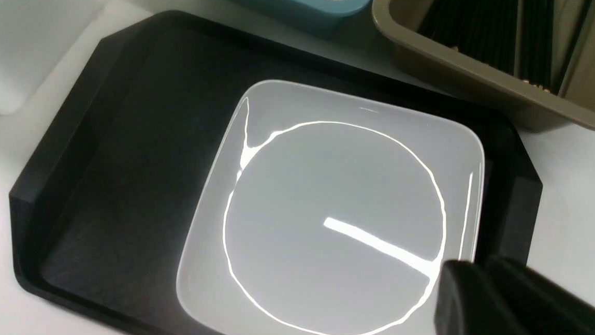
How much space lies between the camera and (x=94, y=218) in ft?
1.402

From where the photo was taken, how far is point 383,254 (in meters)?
0.408

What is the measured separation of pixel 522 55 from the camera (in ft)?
1.535

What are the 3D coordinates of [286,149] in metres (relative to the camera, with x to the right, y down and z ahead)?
(-0.011, -0.017, 0.444)

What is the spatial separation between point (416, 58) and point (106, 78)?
0.942 ft

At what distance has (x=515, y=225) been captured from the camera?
0.405m

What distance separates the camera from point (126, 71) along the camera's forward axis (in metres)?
0.464

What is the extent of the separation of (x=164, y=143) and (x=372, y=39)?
0.774ft

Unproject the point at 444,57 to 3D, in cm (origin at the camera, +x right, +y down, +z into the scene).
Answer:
(11.9, -8.9, 37.9)

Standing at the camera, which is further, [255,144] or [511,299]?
[255,144]

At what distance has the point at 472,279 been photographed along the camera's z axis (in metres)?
0.096

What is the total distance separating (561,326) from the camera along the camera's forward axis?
0.261ft

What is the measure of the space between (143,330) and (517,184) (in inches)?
13.48

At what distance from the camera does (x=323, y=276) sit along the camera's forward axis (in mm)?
402

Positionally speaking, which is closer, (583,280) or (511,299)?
(511,299)

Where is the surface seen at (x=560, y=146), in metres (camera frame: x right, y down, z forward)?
(0.257, -0.021, 0.456)

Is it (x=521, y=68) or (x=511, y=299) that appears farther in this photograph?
(x=521, y=68)

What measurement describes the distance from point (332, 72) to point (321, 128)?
62mm

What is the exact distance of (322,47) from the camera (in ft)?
1.622

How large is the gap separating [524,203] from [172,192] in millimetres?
316
